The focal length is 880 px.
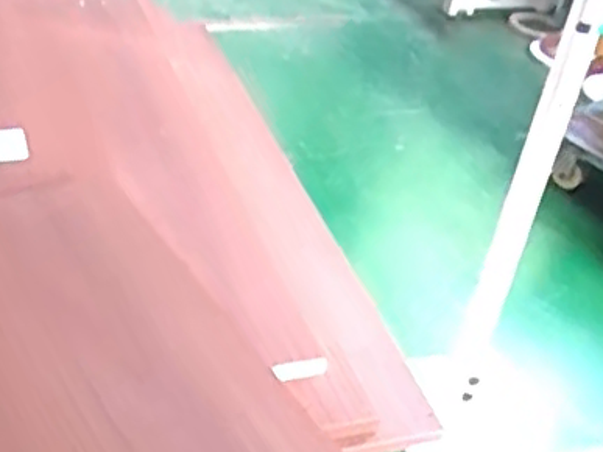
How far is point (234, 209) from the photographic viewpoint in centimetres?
105.1

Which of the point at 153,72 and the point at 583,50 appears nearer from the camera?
the point at 153,72

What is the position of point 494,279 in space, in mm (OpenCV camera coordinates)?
(419, 116, 1964)

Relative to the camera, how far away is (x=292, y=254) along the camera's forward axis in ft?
3.334

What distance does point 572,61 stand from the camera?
5.162 ft

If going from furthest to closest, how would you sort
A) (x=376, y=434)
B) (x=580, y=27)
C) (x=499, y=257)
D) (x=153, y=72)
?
(x=499, y=257) > (x=580, y=27) > (x=153, y=72) > (x=376, y=434)

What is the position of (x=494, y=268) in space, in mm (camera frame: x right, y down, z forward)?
(405, 89, 1893)

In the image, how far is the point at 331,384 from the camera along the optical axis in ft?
2.708

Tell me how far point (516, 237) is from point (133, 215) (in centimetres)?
102.0

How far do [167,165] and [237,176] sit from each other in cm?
8.9

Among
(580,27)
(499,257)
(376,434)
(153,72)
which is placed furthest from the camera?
(499,257)

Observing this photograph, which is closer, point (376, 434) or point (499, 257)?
point (376, 434)

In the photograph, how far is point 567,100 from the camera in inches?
63.50

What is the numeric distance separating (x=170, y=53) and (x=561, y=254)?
193.9 centimetres

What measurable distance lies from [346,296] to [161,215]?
9.41 inches

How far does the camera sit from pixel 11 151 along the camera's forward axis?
1006mm

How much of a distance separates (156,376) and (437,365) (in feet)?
4.574

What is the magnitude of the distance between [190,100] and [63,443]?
0.585 metres

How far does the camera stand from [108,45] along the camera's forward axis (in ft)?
4.115

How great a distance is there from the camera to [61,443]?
68.5 cm

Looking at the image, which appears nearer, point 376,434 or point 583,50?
point 376,434

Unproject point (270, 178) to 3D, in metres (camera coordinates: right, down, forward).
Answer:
(-0.039, -0.059, 1.087)

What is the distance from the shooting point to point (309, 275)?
99.3cm
